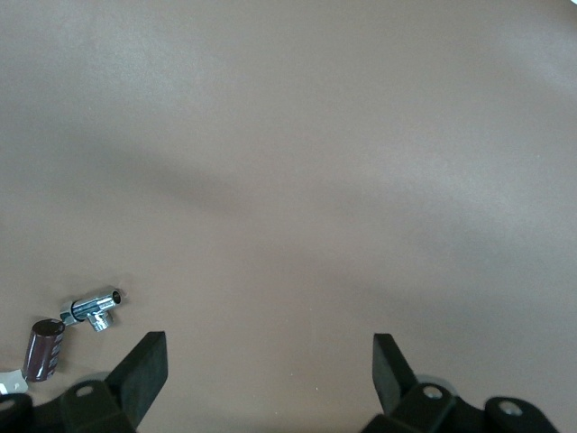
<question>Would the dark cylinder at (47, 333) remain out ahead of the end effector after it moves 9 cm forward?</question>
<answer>Yes</answer>
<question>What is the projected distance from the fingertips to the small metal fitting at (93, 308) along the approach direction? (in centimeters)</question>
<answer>19.4 cm</answer>
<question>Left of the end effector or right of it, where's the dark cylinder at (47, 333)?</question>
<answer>Left</answer>
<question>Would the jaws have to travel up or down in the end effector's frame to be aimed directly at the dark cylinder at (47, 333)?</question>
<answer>Down</answer>
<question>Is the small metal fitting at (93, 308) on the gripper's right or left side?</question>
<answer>Left</answer>
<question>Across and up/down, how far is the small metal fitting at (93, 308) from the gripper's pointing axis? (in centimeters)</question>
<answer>19.7 cm to the left, 4.8 cm down</answer>
